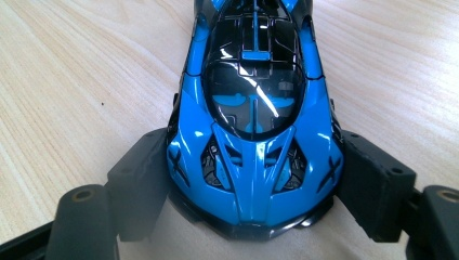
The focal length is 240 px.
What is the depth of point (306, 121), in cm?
8.0
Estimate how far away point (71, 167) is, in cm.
10.7
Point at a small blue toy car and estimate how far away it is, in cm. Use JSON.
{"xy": [253, 140], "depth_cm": 7.8}
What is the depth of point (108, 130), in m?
0.117
